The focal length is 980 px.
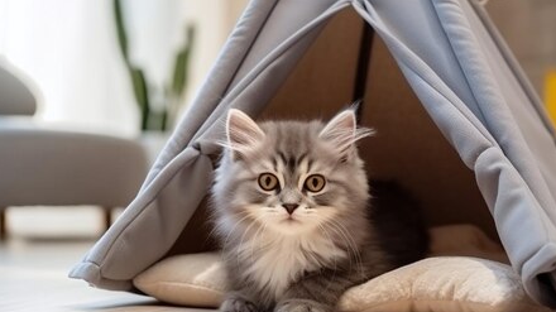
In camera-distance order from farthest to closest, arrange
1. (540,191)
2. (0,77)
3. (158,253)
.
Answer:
(0,77) → (158,253) → (540,191)

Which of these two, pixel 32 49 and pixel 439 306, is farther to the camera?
pixel 32 49

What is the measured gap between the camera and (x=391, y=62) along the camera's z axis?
7.59ft

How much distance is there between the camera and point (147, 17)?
5.17m

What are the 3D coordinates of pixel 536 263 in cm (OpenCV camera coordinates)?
(38, 16, 143)

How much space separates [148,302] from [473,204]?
3.06 ft

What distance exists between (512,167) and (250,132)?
1.53 ft

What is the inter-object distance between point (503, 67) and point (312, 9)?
0.45 metres

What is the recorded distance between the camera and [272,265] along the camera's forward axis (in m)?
1.75

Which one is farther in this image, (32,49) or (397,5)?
(32,49)

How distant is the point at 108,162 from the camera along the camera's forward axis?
3.74 metres

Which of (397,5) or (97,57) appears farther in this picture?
(97,57)

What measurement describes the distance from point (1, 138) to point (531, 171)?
2413 millimetres

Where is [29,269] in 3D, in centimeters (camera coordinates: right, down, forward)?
(-67, 31, 266)

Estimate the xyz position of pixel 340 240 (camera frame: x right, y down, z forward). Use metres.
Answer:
(0.11, 0.15, 1.75)

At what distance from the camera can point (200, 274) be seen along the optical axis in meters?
1.86

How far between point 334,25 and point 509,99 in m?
0.51

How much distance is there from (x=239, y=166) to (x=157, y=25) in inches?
140

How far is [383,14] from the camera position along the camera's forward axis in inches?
72.8

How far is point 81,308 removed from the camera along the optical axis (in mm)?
1834

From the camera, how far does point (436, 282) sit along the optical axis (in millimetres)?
1678

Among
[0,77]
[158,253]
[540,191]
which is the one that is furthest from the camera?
[0,77]

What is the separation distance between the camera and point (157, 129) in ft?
16.0
